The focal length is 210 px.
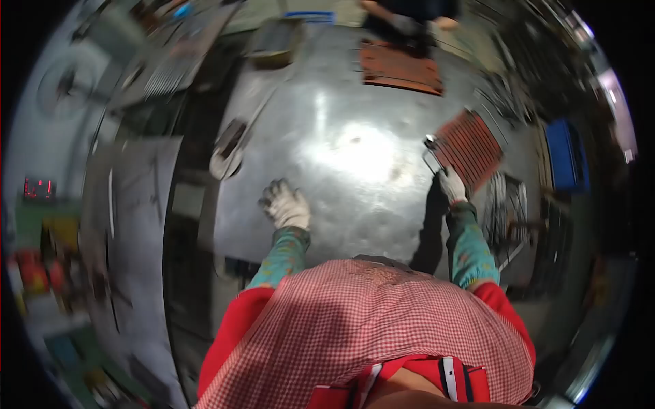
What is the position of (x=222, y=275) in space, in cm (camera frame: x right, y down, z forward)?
(-69.6, 46.8, 128.9)

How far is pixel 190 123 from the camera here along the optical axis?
1474 mm

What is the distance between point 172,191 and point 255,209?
262mm

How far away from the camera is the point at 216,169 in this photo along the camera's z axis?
2.009 ft

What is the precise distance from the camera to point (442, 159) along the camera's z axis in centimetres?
57.0

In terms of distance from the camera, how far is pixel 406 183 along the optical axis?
58.6 cm

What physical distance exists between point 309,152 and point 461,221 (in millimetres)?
449

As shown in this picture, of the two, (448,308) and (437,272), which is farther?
(437,272)

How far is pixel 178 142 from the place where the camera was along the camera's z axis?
48.8cm

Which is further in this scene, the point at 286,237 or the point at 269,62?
the point at 269,62

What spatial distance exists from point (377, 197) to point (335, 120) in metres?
0.266

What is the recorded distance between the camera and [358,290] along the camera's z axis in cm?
23.7

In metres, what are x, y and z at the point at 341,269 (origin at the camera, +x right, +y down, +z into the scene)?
(0.026, 0.088, 0.289)

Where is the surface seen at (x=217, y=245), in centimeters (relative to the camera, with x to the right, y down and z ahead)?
(-35.1, 12.4, 63.1)

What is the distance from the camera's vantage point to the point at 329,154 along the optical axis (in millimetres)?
601

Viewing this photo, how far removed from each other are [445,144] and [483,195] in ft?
0.747

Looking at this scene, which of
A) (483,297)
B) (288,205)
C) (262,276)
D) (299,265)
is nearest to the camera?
(483,297)

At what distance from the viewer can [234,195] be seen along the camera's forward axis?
605 mm

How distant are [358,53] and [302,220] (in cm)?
63.4

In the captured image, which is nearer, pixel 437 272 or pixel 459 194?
pixel 459 194

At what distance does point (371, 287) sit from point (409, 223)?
0.389 meters

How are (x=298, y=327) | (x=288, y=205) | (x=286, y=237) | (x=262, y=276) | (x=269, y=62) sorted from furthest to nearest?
(x=269, y=62) → (x=288, y=205) → (x=286, y=237) → (x=262, y=276) → (x=298, y=327)

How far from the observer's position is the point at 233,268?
1.278 meters
